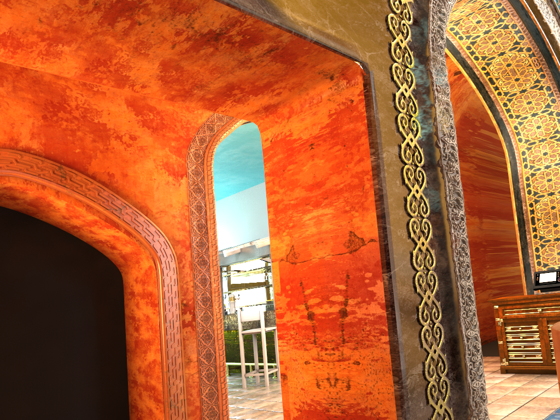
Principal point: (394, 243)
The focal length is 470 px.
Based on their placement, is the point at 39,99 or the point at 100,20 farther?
the point at 39,99

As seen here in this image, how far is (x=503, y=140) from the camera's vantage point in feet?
22.6

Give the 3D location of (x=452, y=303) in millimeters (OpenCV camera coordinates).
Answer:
(417, 411, 3171)

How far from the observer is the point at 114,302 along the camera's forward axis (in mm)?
5213

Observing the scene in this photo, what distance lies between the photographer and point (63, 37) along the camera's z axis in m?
2.21

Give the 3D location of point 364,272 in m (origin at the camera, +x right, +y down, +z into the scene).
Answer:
(-0.17, 0.17, 2.83)

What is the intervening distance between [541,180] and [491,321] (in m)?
4.34

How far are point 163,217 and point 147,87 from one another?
97.2 inches

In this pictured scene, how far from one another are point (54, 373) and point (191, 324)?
1.35m

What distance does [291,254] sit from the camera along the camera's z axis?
3278mm

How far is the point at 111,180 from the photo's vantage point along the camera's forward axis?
4.62m

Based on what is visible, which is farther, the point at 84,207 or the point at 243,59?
the point at 84,207

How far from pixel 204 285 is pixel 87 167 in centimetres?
164

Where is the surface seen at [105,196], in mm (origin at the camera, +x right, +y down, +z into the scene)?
(-2787, -454, 4518)

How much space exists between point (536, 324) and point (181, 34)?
539 centimetres

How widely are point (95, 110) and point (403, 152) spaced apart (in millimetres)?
3501

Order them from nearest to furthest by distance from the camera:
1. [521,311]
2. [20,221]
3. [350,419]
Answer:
1. [350,419]
2. [20,221]
3. [521,311]

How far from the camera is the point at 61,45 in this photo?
7.45 ft

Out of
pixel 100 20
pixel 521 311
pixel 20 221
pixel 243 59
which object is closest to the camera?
pixel 100 20

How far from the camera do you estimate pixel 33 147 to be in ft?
13.6

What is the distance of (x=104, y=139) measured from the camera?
462cm

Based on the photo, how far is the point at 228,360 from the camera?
1002cm

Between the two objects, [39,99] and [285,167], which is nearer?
[285,167]
